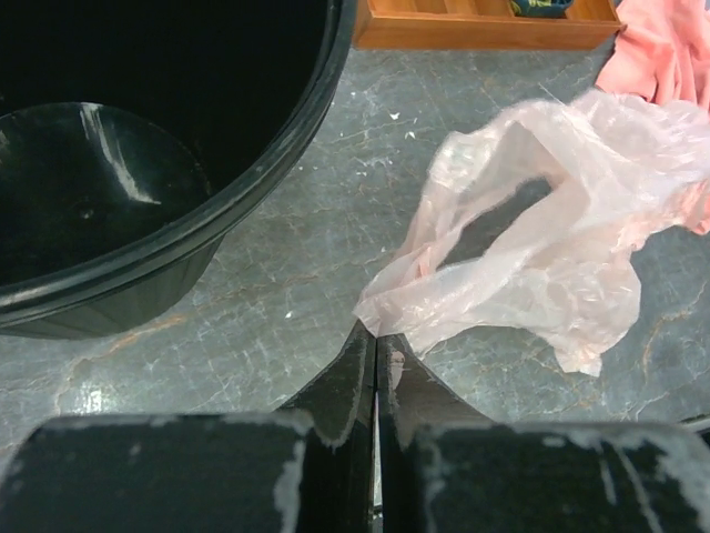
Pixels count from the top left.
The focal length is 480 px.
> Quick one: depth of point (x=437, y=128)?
19.4 in, roughly.
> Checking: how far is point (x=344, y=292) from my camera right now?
Roughly 16.4 in from the viewpoint.
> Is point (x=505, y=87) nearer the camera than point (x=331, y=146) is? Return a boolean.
False
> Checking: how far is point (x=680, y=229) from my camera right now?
Around 23.1 in.
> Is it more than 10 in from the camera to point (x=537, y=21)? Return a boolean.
True
